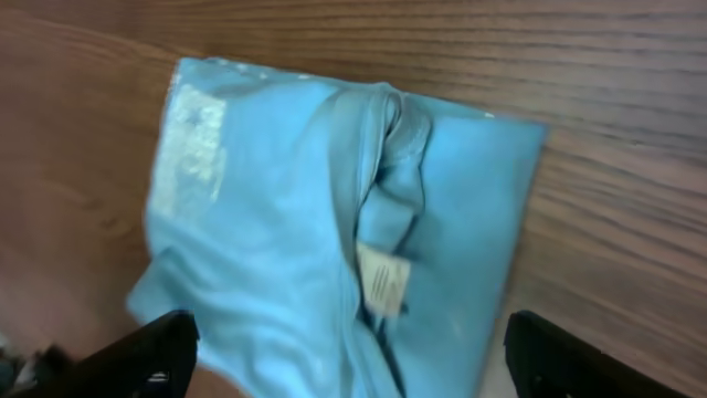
[request] I'm aiming for the blue cloth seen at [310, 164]: left or right from here?
[reply] left
[request] How far to go forward till I'm level with the blue cloth?
[reply] 4.8in
